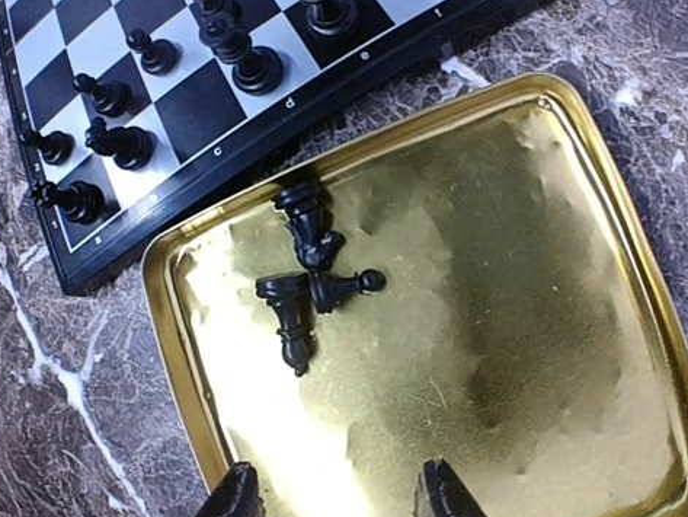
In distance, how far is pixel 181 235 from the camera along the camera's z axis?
18.6cm

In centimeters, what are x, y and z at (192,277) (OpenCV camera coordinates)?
(-6.0, 0.8, 19.1)

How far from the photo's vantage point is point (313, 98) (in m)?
0.17

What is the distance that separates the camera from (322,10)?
158 mm

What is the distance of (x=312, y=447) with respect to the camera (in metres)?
0.18

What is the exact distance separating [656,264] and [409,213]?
9.3 centimetres

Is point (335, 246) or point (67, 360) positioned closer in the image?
point (335, 246)

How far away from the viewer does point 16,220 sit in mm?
219

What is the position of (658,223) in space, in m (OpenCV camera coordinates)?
(0.113, -0.011, 0.156)

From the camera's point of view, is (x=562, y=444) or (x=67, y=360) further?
(x=67, y=360)

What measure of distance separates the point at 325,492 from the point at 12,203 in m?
0.21

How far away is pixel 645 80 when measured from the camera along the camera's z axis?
6.23 inches

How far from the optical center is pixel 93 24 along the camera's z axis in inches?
7.70

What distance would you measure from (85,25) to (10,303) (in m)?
0.14

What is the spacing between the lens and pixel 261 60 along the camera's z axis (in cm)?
16.2

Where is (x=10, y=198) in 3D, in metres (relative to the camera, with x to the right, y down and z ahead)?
(-0.175, -0.029, 0.221)

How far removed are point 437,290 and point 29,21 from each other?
245 millimetres

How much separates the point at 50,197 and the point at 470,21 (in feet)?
0.55

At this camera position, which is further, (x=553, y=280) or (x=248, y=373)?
(x=248, y=373)

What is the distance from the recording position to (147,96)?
0.18 meters

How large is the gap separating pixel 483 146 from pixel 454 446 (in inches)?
4.19
